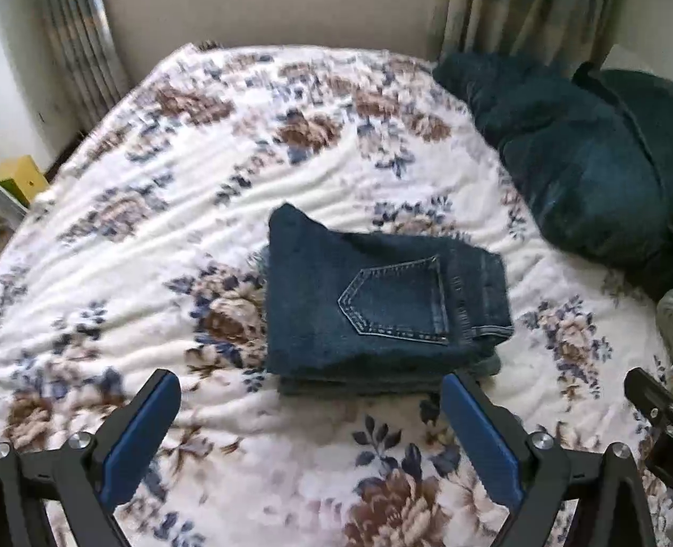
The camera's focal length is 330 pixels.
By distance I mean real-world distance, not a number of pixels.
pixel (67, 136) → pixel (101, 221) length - 63.6 inches
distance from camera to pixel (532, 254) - 22.8 inches
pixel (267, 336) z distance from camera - 14.6 inches
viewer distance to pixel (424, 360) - 14.1 inches
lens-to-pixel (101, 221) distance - 21.4 inches
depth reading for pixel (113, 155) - 26.4 inches
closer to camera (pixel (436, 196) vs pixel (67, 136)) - Pixel (436, 196)
